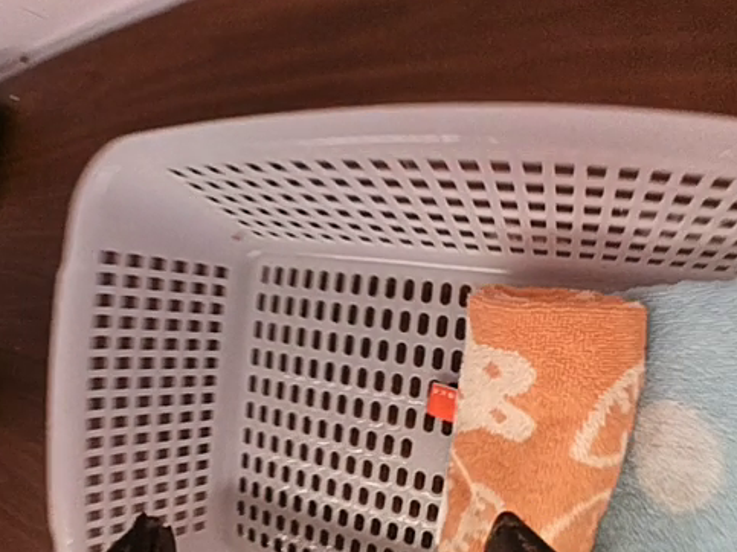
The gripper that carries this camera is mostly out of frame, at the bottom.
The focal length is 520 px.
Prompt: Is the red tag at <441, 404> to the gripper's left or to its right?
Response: Right.

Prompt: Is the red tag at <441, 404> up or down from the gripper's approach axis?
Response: Down.

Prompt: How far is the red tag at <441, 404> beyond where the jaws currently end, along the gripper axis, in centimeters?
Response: Roughly 12.9 centimeters.

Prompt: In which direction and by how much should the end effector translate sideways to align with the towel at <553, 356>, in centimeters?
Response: Right by 7.3 centimeters.

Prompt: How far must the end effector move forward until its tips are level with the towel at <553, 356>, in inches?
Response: Roughly 2.6 inches.

